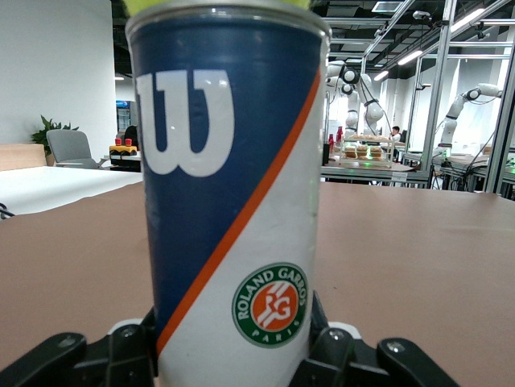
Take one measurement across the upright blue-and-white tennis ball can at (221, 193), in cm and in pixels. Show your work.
True size ≈ 5.8 cm
Edges: (145, 193), (318, 193)
Size in pixels = 318 - 145 = 173 px
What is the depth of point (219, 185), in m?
0.09
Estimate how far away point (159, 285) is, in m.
0.11
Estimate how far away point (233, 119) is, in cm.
8.8
